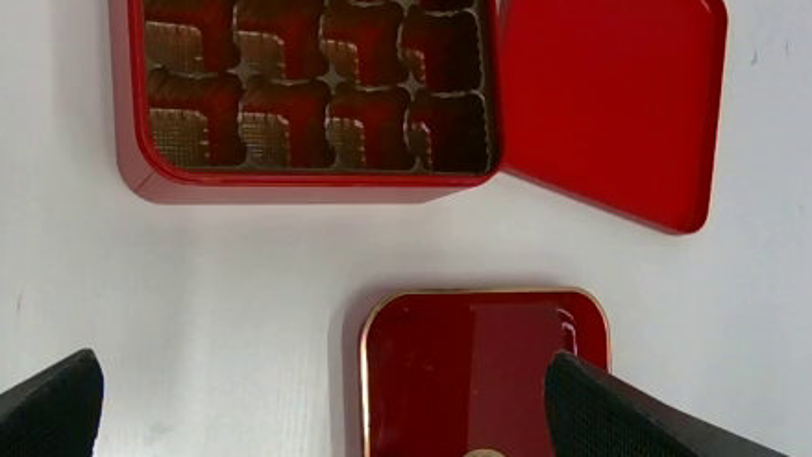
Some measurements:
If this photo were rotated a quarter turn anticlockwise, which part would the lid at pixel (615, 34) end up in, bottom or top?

top

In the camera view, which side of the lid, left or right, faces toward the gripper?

left

